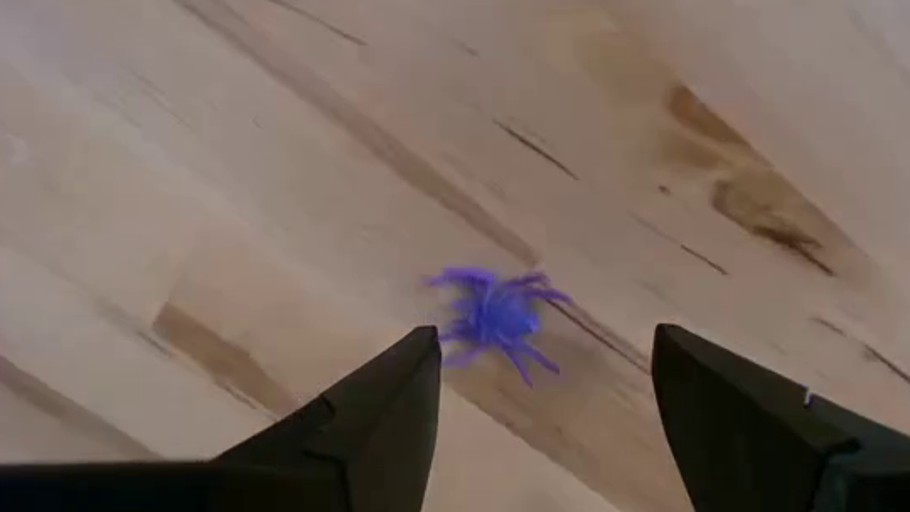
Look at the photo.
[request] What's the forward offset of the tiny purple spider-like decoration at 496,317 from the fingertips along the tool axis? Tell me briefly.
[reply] The tiny purple spider-like decoration at 496,317 is 1.7 cm ahead.
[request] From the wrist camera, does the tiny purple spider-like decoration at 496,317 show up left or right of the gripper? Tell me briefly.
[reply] I'm going with left.
